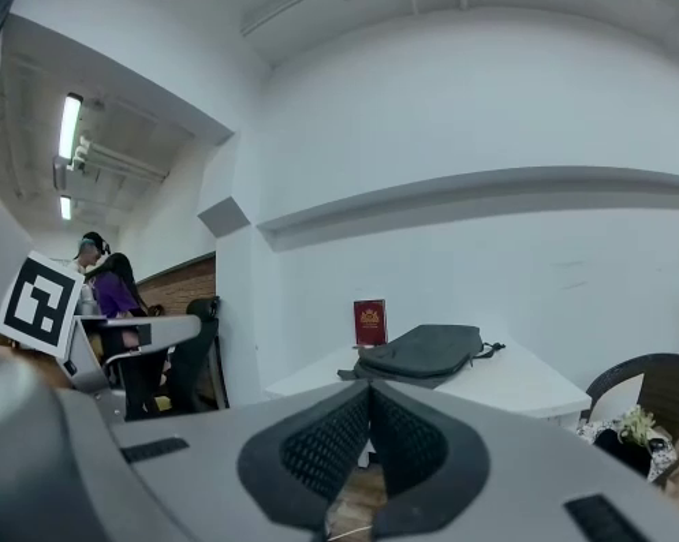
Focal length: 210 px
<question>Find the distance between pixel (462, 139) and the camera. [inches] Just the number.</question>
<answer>29.9</answer>
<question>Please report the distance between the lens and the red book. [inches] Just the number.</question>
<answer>39.9</answer>
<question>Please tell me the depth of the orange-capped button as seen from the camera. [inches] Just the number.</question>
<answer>orange-capped button not found</answer>
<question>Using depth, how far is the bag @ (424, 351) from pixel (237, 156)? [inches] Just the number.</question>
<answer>59.2</answer>
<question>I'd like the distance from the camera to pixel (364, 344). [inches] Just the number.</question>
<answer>40.0</answer>
